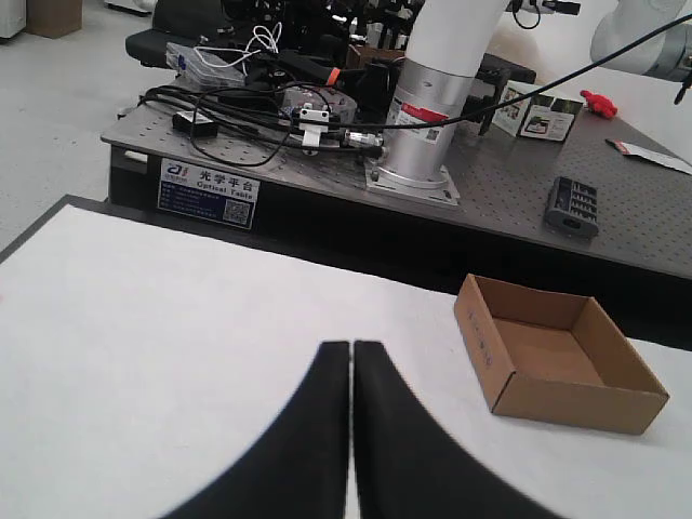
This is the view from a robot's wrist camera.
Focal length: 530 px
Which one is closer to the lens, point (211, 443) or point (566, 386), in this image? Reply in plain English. In the comparison between point (211, 443) and point (566, 386), the closer to the camera is point (211, 443).
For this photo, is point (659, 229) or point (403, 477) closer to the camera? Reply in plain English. Measured from the camera, the closer of point (659, 229) and point (403, 477) is point (403, 477).
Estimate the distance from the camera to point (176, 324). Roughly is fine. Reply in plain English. The image puts point (176, 324) at a depth of 298 mm.
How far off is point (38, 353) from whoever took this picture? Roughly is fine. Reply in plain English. Point (38, 353) lies at roughly 269 mm from the camera.
